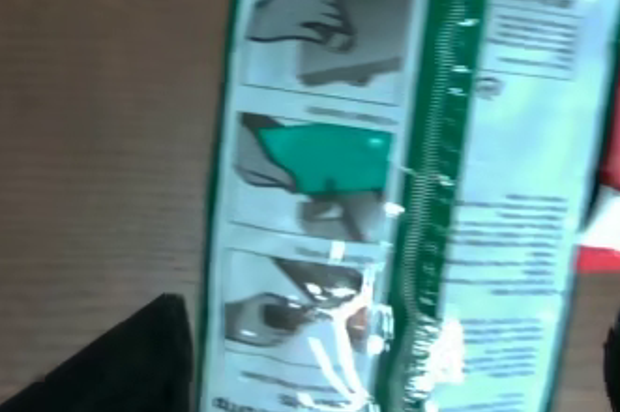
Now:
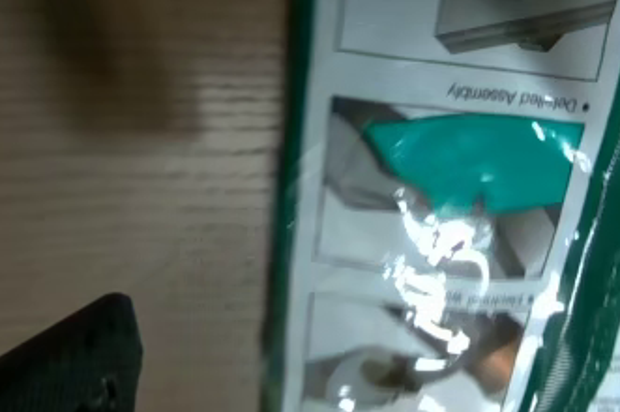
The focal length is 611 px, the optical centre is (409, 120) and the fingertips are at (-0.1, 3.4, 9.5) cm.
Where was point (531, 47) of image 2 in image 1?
[354, 84]
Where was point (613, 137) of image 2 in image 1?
[412, 143]
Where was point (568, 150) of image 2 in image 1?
[383, 151]
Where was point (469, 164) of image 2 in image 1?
[321, 157]
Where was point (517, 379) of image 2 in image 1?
[368, 326]
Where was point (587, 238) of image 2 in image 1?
[403, 215]
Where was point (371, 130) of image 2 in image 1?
[261, 132]
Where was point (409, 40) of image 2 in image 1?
[282, 78]
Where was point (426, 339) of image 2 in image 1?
[302, 287]
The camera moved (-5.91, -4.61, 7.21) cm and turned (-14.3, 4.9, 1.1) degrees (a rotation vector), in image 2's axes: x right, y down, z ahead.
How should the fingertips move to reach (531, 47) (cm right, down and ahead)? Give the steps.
In image 1: (354, 84)
Lens distortion: small
With the camera's turn undone = (354, 84) rotated by (14.3, -4.9, -1.1) degrees = (294, -74)
Shift in x = 294 - 531 = -237 px
Pixels from centre = 294 - 409 = -115 px
Depth = (focal length * move right - pixels from centre * move ahead) / shift = (611 * (-5.91) - (-115) * 7.21) / (-237) = (-3611.01 - (-829.15)) / (-237) = -2781.86 / (-237) = 11.7 cm
Right of the camera = (x - centre x) * depth / focal length = (531 - 409) * 11.7 / 611 = 2.3 cm
Down from the camera = (y - centre y) * depth / focal length = (47 - 120) * 11.7 / 611 = -1.4 cm
Offset = (right, down, depth) - fingertips = (2.3, -1.4, 11.7) - (-0.1, 3.4, 9.5) = (2.4, -4.8, 2.2) cm
Between the fingers? no
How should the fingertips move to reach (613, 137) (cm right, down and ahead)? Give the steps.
In image 1: (412, 143)
Lens distortion: small
With the camera's turn undone = (412, 143) rotated by (14.3, -4.9, -1.1) degrees = (358, -11)
Shift in x = 358 - 613 = -255 px
Pixels from centre = 358 - 409 = -51 px
Depth = (focal length * move right - pixels from centre * move ahead) / shift = (611 * (-5.91) - (-51) * 7.21) / (-255) = (-3611.01 - (-367.71)) / (-255) = -3243.3 / (-255) = 12.7 cm
Right of the camera = (x - centre x) * depth / focal length = (613 - 409) * 12.7 / 611 = 4.2 cm
Down from the camera = (y - centre y) * depth / focal length = (137 - 120) * 12.7 / 611 = 0.4 cm
Offset = (right, down, depth) - fingertips = (4.2, 0.4, 12.7) - (-0.1, 3.4, 9.5) = (4.3, -3.0, 3.2) cm
Between the fingers? no
